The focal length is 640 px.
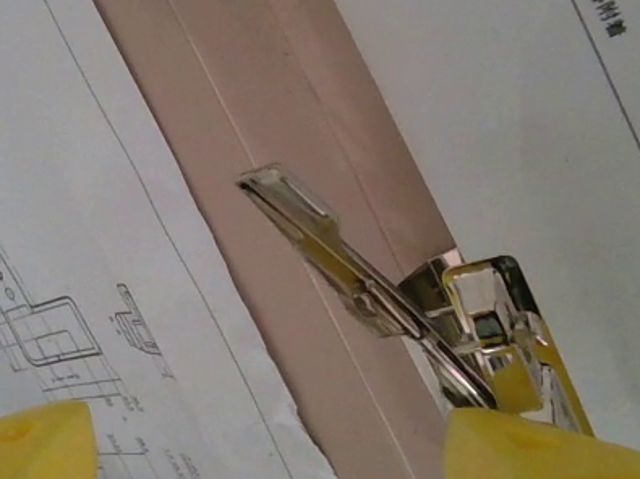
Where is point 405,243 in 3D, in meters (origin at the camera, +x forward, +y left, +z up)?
(0.116, -0.015, -0.001)

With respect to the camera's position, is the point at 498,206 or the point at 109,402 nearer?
the point at 498,206

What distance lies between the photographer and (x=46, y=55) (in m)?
0.147

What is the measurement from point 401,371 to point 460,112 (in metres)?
0.056

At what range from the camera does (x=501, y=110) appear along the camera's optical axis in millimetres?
97

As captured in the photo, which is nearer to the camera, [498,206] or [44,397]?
[498,206]

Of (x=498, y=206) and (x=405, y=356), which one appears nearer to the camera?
(x=498, y=206)

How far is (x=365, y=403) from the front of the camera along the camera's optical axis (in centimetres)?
14.0

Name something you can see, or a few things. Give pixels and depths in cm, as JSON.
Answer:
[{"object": "bare strip", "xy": [238, 105], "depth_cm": 12.2}]

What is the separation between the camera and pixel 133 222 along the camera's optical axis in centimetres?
15.5

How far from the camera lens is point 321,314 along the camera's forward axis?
0.445ft

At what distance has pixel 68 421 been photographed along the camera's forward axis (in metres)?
0.082

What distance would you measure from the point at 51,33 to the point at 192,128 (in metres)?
0.046

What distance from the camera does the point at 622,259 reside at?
98mm

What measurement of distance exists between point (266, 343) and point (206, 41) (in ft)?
0.229

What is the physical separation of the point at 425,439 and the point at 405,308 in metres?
0.042

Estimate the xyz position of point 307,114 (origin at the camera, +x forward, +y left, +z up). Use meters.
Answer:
(0.115, 0.002, 0.023)

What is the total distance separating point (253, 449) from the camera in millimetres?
169
